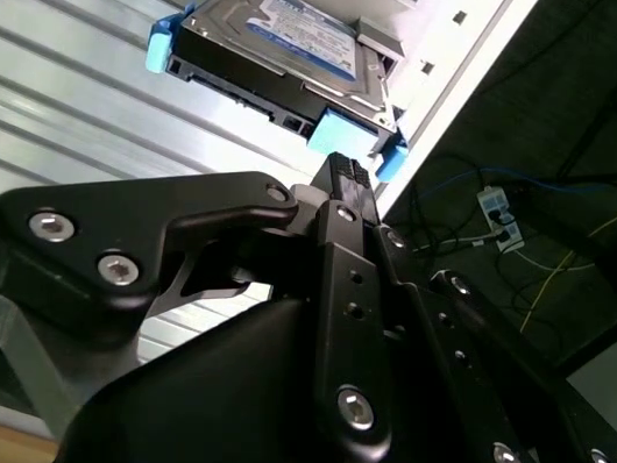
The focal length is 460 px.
Say the depth of the spot at pixel x=347, y=313. Round it. Spell it out. eight centimetres
The spot at pixel x=508, y=380 is less than 20 centimetres from camera, true? Write 1 for yes and 0 for no. 1
distance the spot at pixel x=390, y=162 and the spot at pixel x=11, y=85
Round it. Spell it out. thirty-three centimetres
Camera distance of the spot at pixel x=2, y=218? Round it. Spell it out. seven centimetres
Which sits in front relative to the camera, the spot at pixel x=207, y=354 or the spot at pixel x=390, y=162? the spot at pixel x=207, y=354
Estimate depth: the spot at pixel x=11, y=85. Round it. Spell it out. thirty-six centimetres
Depth reading at the spot at pixel x=160, y=71? Round it. Spell it out. eighteen centimetres
